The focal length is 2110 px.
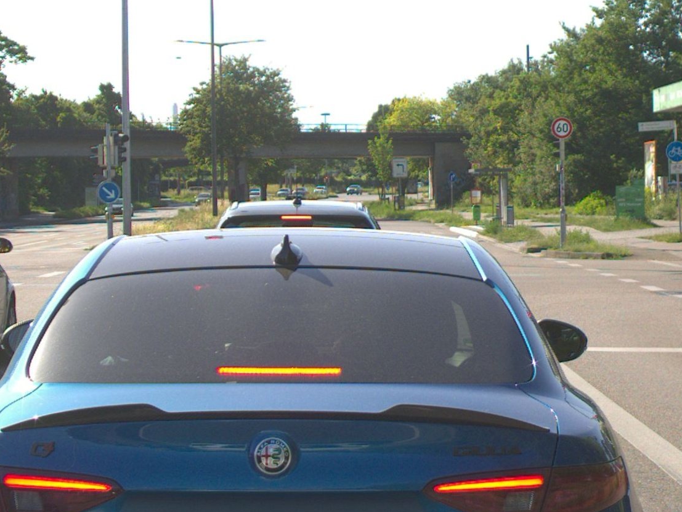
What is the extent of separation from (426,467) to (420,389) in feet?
0.91

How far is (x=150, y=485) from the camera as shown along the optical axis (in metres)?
4.56

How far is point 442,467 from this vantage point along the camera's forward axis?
460 centimetres

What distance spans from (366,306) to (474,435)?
2.37ft

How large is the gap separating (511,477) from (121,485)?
85cm

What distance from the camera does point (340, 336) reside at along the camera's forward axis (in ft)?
16.3

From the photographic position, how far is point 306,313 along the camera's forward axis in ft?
16.8

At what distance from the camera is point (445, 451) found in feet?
15.1

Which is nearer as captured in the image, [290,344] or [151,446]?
[151,446]

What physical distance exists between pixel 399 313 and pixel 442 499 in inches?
27.4

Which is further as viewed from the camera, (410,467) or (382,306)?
(382,306)

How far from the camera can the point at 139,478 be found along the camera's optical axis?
4.58m

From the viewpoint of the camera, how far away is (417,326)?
4.99 metres

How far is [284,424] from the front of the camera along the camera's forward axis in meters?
4.67

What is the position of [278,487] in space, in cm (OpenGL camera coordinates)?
(-14, -49, -454)

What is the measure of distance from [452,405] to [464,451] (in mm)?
257

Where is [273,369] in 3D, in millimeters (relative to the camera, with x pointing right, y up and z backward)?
(-151, -252, -4745)

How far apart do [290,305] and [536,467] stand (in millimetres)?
772

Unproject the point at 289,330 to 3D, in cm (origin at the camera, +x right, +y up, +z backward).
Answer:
(-12, -17, -477)

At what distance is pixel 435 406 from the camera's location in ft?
16.1
